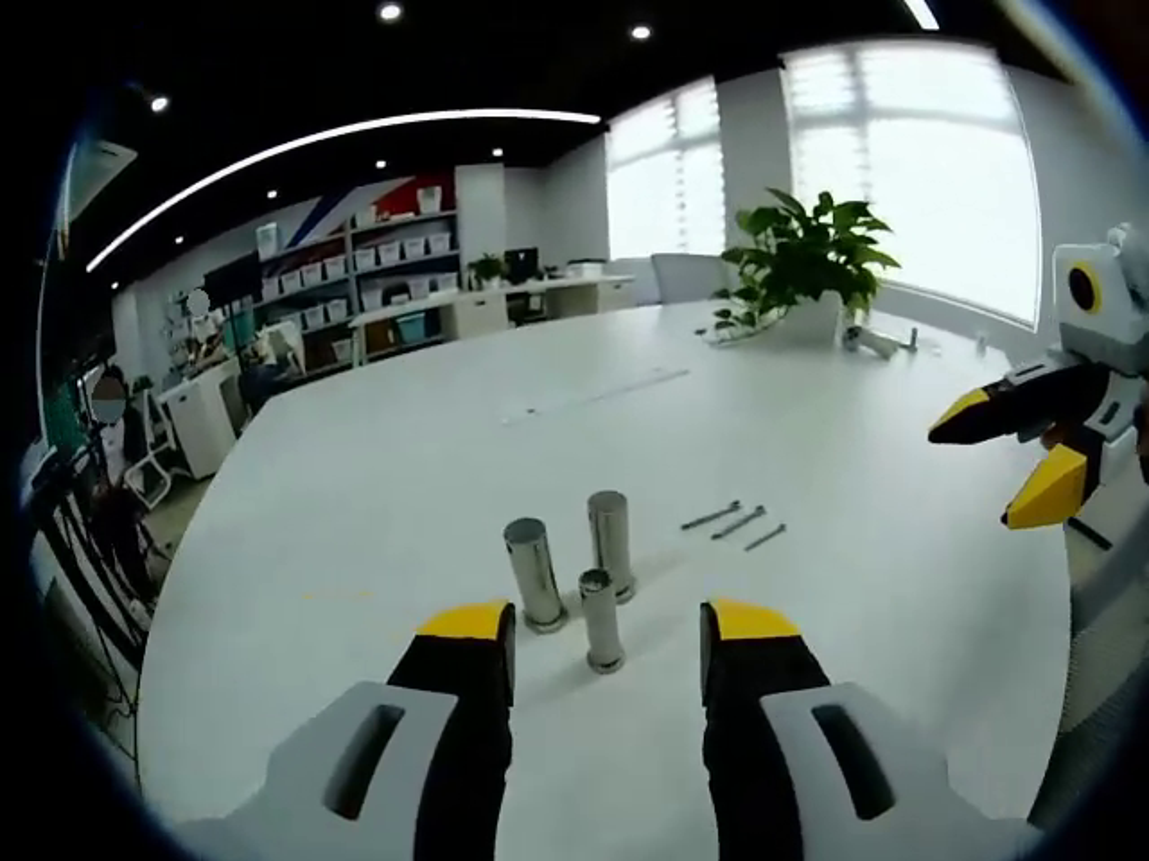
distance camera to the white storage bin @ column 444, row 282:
4298 mm
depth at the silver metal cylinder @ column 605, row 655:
157 mm
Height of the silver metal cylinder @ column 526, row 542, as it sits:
64 mm
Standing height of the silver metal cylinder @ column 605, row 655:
60 mm
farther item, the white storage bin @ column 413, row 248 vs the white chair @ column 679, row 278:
the white storage bin
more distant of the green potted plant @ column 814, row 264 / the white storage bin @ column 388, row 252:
the white storage bin
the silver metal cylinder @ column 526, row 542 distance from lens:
159 mm
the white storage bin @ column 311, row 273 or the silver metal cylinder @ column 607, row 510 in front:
the silver metal cylinder
